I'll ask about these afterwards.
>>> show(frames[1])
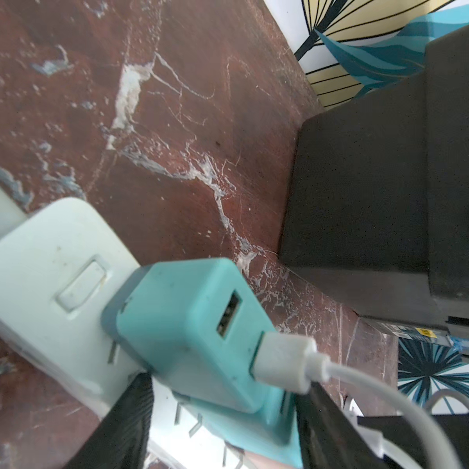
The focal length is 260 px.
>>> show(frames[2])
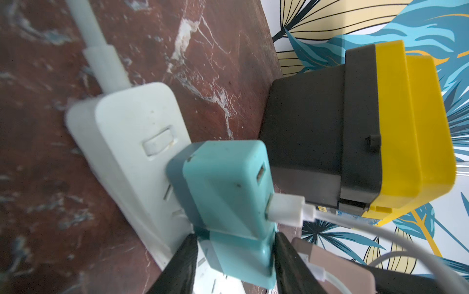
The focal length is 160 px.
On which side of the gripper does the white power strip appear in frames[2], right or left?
left
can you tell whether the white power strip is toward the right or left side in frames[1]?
left
